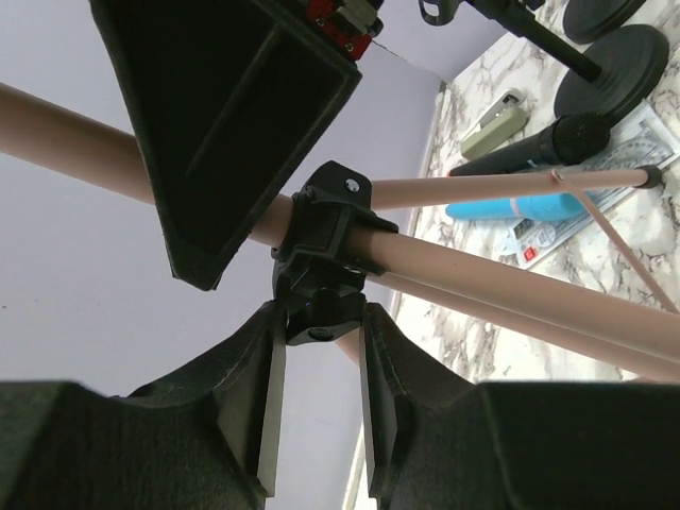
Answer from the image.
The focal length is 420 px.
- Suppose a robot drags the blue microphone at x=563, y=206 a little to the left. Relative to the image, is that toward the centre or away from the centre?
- Toward the centre.
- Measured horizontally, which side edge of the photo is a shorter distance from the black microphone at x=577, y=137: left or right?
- Right.
